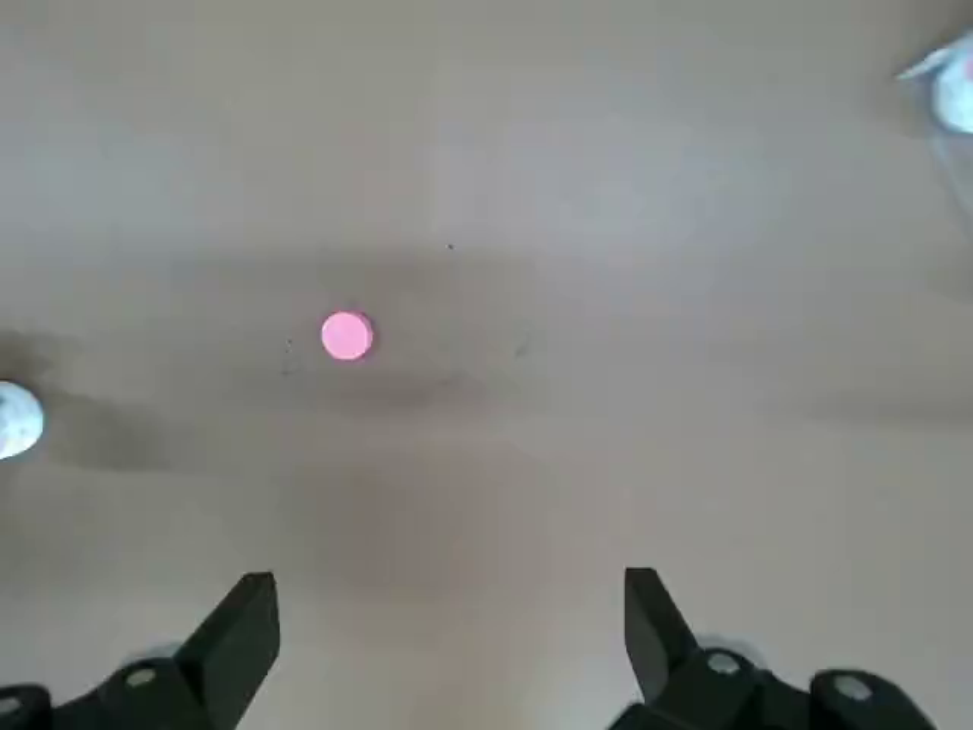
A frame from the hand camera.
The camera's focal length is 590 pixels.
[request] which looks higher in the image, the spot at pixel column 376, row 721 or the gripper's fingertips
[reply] The gripper's fingertips
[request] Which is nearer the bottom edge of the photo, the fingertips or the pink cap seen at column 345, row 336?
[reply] The fingertips
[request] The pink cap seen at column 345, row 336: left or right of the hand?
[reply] Left
